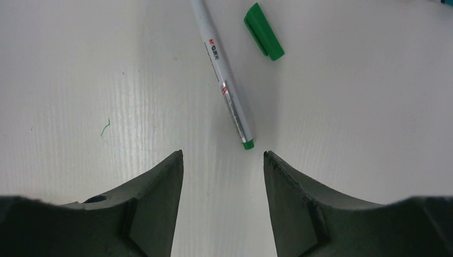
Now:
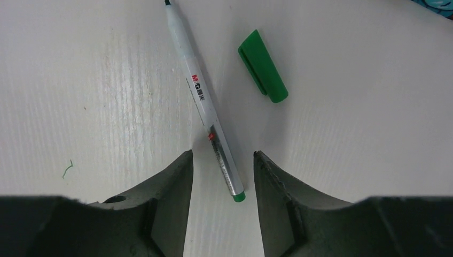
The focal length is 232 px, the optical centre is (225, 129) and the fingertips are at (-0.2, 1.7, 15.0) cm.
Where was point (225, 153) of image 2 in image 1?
[236, 106]
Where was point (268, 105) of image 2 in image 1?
[269, 64]
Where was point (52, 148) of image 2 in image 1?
[94, 108]
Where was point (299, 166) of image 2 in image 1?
[296, 117]
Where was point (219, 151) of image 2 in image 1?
[231, 102]
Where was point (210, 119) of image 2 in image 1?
[224, 75]
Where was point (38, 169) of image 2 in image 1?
[82, 129]
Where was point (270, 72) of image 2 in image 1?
[269, 34]
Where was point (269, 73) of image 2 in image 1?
[268, 35]
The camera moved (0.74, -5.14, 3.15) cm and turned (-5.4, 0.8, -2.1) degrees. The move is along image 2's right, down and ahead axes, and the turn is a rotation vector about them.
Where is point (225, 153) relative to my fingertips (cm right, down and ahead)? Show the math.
Match in image 1: (236, 106)
Lens distortion: small
Corrected for the turn = (236, 106) rotated by (5.4, -0.8, 2.1) degrees = (234, 84)
Shift in y = 84 − 153 = -69 px
Pixels from centre = 84 − 129 = -45 px
Depth = (focal length × move down − pixels from centre × move ahead) ÷ shift = (232 × (-5.14) − (-45) × 3.15) ÷ (-69) = (-1192.48 − (-141.75)) ÷ (-69) = -1050.73 ÷ (-69) = 15.2 cm
Right of the camera = (x − centre x) × depth ÷ focal length = (225 − 225) × 15.2 ÷ 232 = 0.0 cm
Down from the camera = (y − centre y) × depth ÷ focal length = (153 − 129) × 15.2 ÷ 232 = 1.6 cm
Offset = (right, down, depth) − fingertips = (0.0, 1.6, 15.2) − (-0.2, 1.7, 15.0) = (0.2, -0.1, 0.2) cm
Between the fingers? yes
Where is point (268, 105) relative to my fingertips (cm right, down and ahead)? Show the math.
Match in image 1: (269, 64)
Lens distortion: small
Corrected for the turn = (269, 64) rotated by (5.4, -0.8, 2.1) degrees = (270, 42)
Shift in y = 42 − 105 = -63 px
Pixels from centre = 42 − 129 = -87 px
Depth = (focal length × move down − pixels from centre × move ahead) ÷ shift = (232 × (-5.14) − (-87) × 3.15) ÷ (-63) = (-1192.48 − (-274.05)) ÷ (-63) = -918.43 ÷ (-63) = 14.6 cm
Right of the camera = (x − centre x) × depth ÷ focal length = (268 − 225) × 14.6 ÷ 232 = 2.7 cm
Down from the camera = (y − centre y) × depth ÷ focal length = (105 − 129) × 14.6 ÷ 232 = -1.5 cm
Offset = (right, down, depth) − fingertips = (2.7, -1.5, 14.6) − (-0.2, 1.7, 15.0) = (2.9, -3.2, -0.4) cm
Between the fingers? no
